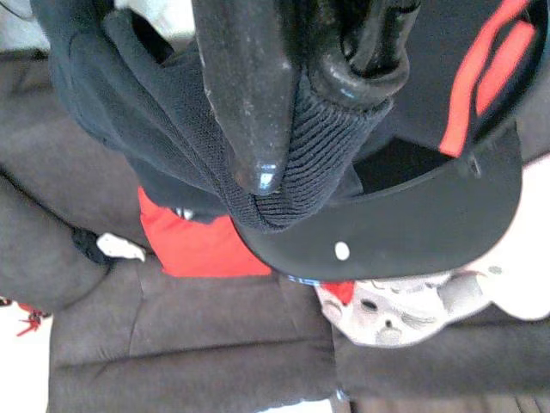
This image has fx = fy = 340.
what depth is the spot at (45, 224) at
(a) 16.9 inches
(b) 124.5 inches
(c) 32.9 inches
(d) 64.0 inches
c
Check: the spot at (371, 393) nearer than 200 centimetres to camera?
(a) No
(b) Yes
b
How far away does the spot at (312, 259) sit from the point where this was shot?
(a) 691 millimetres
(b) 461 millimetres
b
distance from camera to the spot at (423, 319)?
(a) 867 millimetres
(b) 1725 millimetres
a
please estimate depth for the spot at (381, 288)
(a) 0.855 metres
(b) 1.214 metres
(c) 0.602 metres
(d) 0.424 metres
a
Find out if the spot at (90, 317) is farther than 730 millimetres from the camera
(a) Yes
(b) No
a
